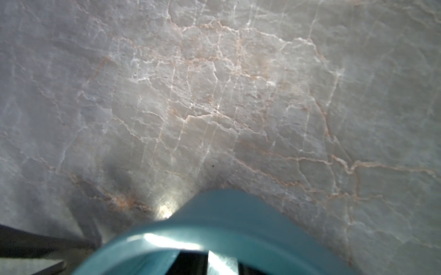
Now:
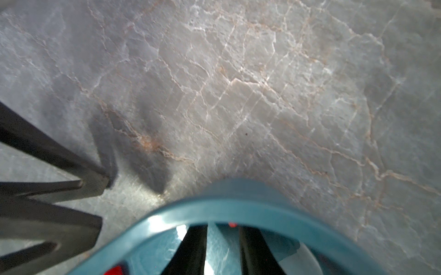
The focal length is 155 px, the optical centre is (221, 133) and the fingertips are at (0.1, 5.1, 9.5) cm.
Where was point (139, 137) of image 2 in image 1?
[114, 198]
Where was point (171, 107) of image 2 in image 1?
[136, 161]
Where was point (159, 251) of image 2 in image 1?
out of view
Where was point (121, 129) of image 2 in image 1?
[95, 196]
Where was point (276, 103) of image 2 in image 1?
[233, 128]
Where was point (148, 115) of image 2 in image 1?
[116, 174]
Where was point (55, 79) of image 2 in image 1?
[23, 165]
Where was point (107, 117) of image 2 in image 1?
[79, 188]
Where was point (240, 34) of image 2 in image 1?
[181, 72]
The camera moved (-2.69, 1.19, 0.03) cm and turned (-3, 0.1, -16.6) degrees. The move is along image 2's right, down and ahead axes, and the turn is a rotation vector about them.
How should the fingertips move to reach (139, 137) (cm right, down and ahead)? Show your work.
In image 1: (114, 198)
Lens distortion: small
Without the rotation = (114, 198) rotated by (3, -0.1, 16.6) degrees = (102, 156)
Shift in x = 102 - 139 = -37 px
Pixels from centre = 102 - 221 = -119 px
Depth = (focal length * move right - pixels from centre * move ahead) / shift = (155 * (-2.69) - (-119) * 0.03) / (-37) = (-416.95 - (-3.57)) / (-37) = -413.38 / (-37) = 11.2 cm
Right of the camera = (x - centre x) * depth / focal length = (139 - 221) * 11.2 / 155 = -5.9 cm
Down from the camera = (y - centre y) * depth / focal length = (137 - 133) * 11.2 / 155 = 0.3 cm
Offset = (right, down, depth) - fingertips = (-5.9, 0.3, 11.2) - (0.1, 5.1, 9.5) = (-6.0, -4.8, 1.7) cm
Between the fingers? no
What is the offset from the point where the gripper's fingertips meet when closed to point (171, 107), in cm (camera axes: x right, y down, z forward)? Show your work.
In image 1: (136, 161)
Lens distortion: small
Without the rotation = (136, 161) rotated by (3, -0.1, 16.6) degrees = (133, 128)
Shift in x = 133 - 171 = -38 px
Pixels from centre = 133 - 221 = -88 px
Depth = (focal length * move right - pixels from centre * move ahead) / shift = (155 * (-2.69) - (-88) * 0.03) / (-38) = (-416.95 - (-2.64)) / (-38) = -414.31 / (-38) = 10.9 cm
Right of the camera = (x - centre x) * depth / focal length = (171 - 221) * 10.9 / 155 = -3.5 cm
Down from the camera = (y - centre y) * depth / focal length = (107 - 133) * 10.9 / 155 = -1.8 cm
Offset = (right, down, depth) - fingertips = (-3.5, -1.8, 10.9) - (0.1, 5.1, 9.5) = (-3.6, -6.9, 1.4) cm
Between the fingers? no
